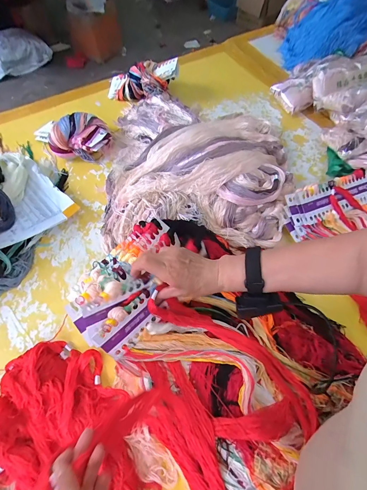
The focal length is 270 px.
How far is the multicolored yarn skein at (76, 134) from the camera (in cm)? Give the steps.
Edges: (48, 137), (112, 137)
Real size ≈ 19.0 cm
Size in the image = 112 - 48 = 64 px
Depth = focal length * real size / size in the image = 270 * 19.0 / 64 = 80.2 cm
